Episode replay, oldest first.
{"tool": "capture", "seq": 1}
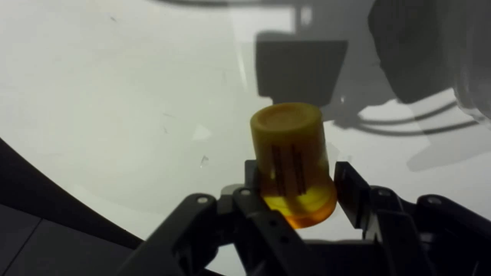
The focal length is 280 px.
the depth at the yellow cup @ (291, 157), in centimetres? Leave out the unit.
13.9
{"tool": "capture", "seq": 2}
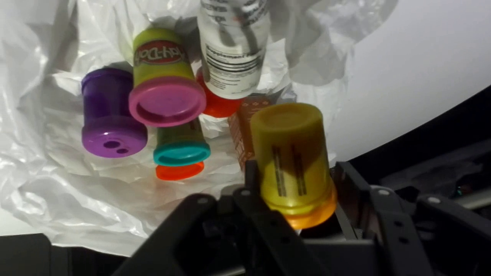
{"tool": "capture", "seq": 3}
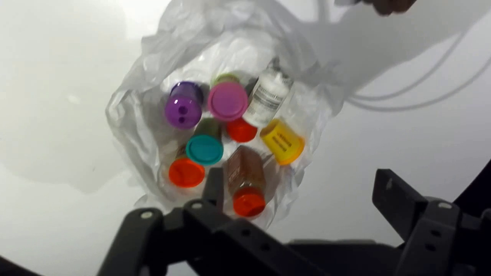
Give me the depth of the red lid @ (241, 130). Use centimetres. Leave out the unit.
39.4
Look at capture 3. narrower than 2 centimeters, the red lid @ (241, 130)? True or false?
False
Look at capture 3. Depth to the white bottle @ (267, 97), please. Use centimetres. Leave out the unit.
36.2
